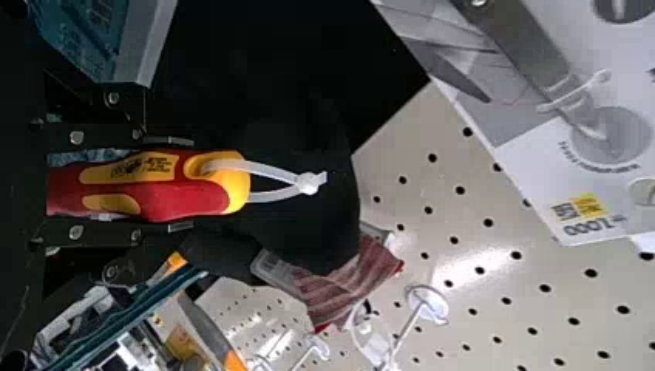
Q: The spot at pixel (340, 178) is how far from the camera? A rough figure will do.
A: Roughly 23 cm.
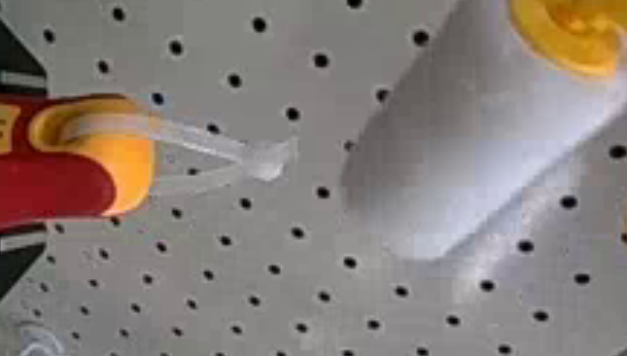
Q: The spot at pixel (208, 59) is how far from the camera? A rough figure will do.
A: Roughly 27 cm.
